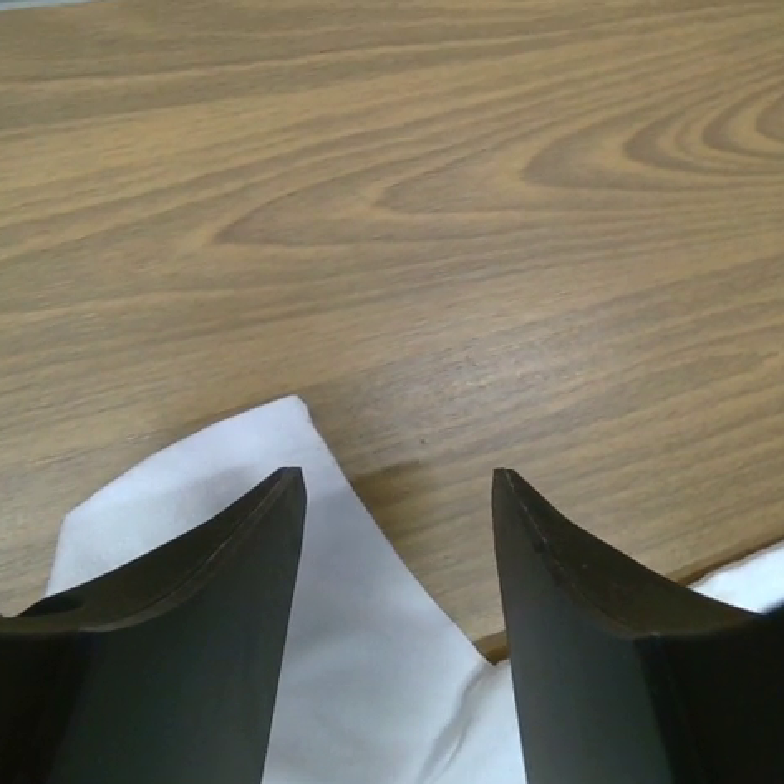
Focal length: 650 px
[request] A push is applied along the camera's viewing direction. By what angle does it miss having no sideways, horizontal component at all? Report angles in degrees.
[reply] 11°.
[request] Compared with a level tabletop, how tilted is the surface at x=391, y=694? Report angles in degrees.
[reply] 4°.
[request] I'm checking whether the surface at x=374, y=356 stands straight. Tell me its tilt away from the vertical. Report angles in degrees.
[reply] 90°.
